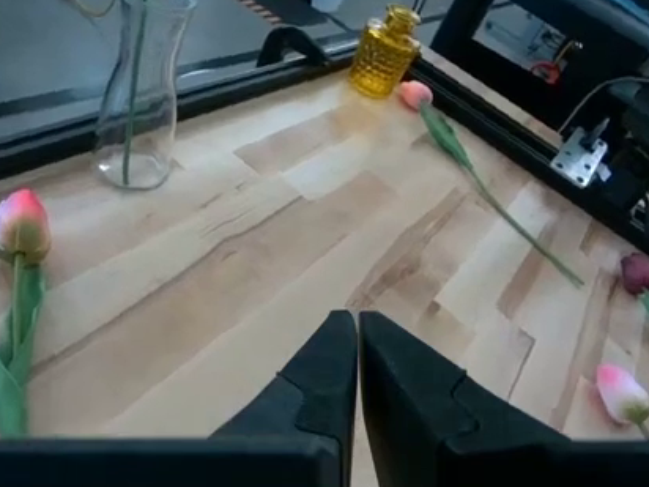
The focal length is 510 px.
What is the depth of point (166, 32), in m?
0.311
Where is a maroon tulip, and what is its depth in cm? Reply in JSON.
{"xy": [641, 278], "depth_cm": 52.6}
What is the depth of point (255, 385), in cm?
31.1
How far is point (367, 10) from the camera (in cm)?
343.2
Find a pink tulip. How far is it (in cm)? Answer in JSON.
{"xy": [21, 237], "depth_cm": 29.2}
